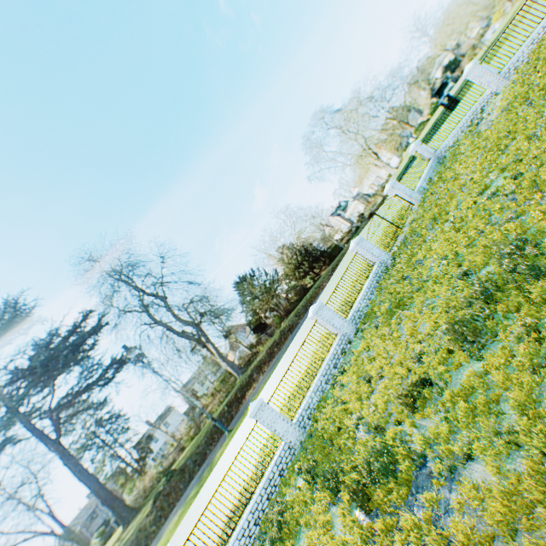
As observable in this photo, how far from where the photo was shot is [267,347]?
217 ft

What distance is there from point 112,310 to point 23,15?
167 ft

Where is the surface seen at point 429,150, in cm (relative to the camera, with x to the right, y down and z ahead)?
(1222, -956, 2131)

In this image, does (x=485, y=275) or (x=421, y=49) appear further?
(x=421, y=49)

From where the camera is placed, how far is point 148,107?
5369 cm

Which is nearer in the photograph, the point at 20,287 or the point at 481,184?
the point at 481,184

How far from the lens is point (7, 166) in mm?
48281

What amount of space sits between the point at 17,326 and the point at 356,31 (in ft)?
272

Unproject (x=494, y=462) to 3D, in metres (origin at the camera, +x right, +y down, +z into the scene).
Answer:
(2.90, 2.48, 3.57)

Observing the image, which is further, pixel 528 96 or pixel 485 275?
pixel 528 96

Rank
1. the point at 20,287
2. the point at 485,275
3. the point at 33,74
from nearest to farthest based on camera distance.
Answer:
the point at 485,275 → the point at 33,74 → the point at 20,287

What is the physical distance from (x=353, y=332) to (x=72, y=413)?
210 feet

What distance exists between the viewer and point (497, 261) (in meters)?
5.65

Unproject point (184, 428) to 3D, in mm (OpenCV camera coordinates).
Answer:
(-19234, 33916, 59469)

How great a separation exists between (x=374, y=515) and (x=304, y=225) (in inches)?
2452

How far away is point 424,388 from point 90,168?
66445 mm

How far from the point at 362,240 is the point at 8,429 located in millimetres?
68484

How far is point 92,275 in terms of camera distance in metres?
57.9

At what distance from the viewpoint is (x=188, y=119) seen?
2217 inches

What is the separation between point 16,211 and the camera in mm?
50406

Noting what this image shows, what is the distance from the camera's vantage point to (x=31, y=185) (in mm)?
50812

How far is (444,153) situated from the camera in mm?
20703

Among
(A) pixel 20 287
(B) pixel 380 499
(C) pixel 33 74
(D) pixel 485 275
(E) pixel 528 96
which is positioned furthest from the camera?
(A) pixel 20 287
